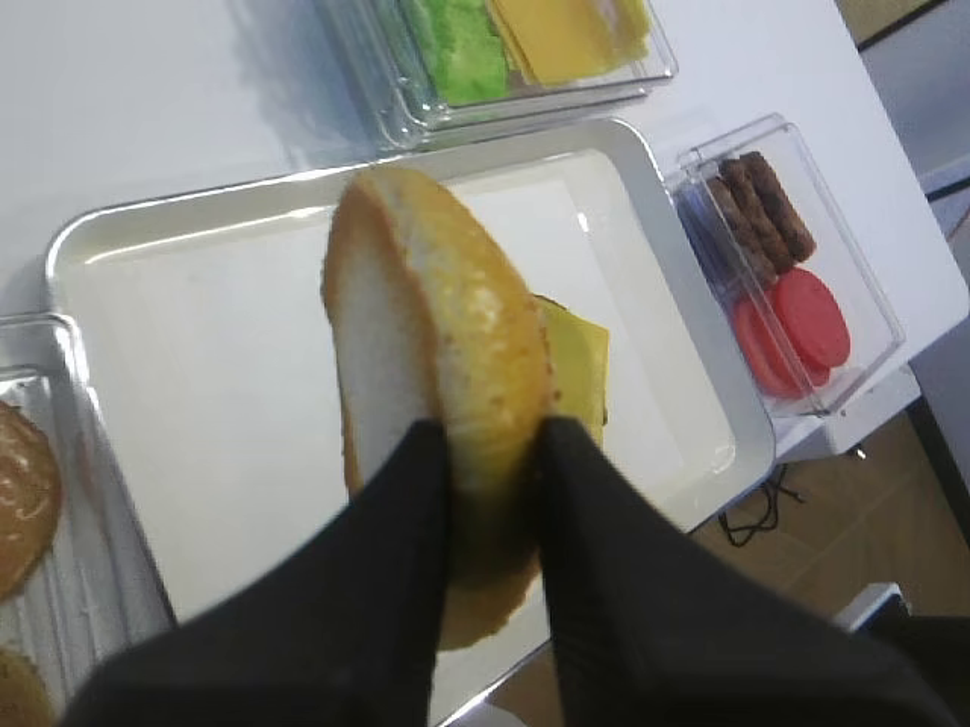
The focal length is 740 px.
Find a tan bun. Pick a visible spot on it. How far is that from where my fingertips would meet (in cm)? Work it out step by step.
Where the fingertips would meet: at (493, 499), depth ~ 12.1 cm
Tan bun: at (435, 321), depth ~ 11.1 cm
Ahead = object depth - fingertip depth = 11.1 - 12.1 = -1.0 cm
Right of the fingertips ~ -0.9 cm
Down from the fingertips ~ -2.9 cm
Straight-line distance = sqrt(ahead**2 + right**2 + down**2) = sqrt((-1.0)**2 + (-0.9)**2 + (-2.9)**2) = 3.2 cm
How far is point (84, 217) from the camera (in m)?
0.295
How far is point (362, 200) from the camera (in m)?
0.133
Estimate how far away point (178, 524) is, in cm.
30.4
